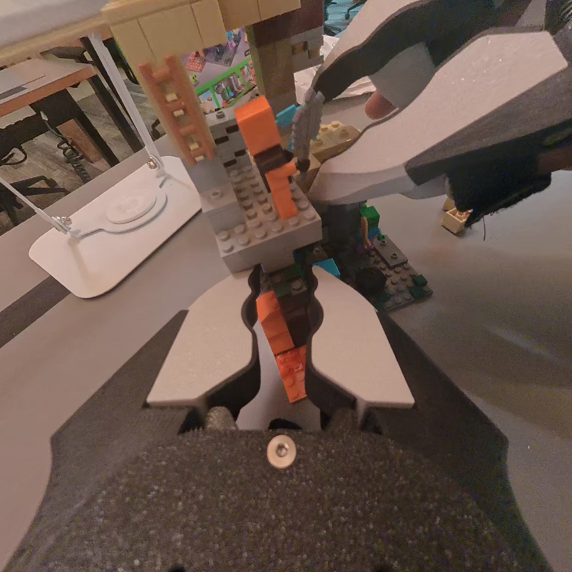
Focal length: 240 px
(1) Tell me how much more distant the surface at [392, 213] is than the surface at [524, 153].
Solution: Approx. 166 mm.
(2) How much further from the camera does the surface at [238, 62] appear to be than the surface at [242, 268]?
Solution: Approx. 279 mm.
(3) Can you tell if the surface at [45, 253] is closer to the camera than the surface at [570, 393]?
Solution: No.
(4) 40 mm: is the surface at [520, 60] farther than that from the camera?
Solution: Yes.
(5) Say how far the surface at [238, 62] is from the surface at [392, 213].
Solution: Approx. 382 mm.
